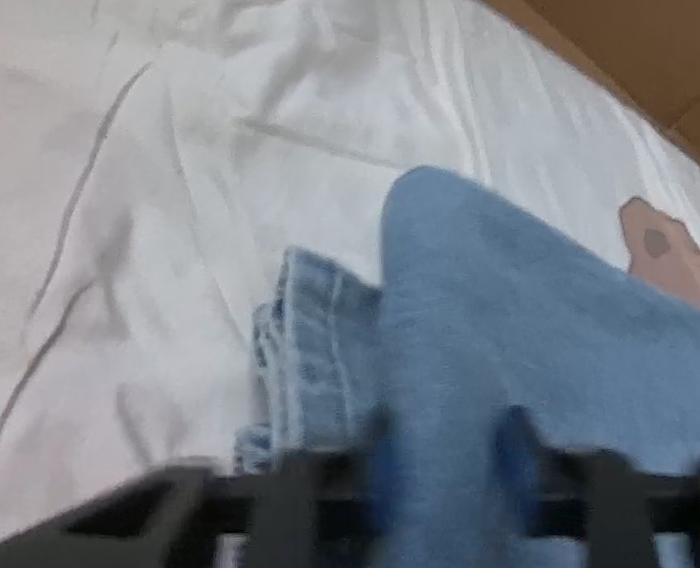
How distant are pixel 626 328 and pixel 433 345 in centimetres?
8.9

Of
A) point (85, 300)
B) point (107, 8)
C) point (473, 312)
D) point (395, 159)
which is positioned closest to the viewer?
point (473, 312)

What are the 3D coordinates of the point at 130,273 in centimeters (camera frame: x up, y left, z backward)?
(0.3, 7.8, -20.5)

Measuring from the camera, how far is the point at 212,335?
21.0 cm

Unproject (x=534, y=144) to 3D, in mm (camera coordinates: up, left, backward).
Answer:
(84, -109, -346)

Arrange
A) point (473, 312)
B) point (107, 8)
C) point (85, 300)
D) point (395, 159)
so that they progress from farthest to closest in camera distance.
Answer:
point (395, 159) → point (107, 8) → point (85, 300) → point (473, 312)

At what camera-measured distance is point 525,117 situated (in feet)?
1.164

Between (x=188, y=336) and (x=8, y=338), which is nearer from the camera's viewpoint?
(x=8, y=338)

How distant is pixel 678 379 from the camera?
201 millimetres

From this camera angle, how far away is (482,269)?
173mm

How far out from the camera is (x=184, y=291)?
0.213 m

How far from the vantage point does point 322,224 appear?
0.818 ft

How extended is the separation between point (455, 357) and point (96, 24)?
20.9cm

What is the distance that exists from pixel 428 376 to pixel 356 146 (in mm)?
156

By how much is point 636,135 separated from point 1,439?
1.445ft

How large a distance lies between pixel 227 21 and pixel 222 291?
130 mm

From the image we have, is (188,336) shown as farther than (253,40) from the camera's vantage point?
No

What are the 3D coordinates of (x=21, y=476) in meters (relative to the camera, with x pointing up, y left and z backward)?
(-0.057, 0.102, -0.159)

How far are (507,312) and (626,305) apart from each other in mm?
60

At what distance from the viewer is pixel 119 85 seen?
229 millimetres

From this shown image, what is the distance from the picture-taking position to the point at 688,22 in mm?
439

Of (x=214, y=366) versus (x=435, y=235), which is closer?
(x=435, y=235)

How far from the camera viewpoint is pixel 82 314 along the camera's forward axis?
191 mm
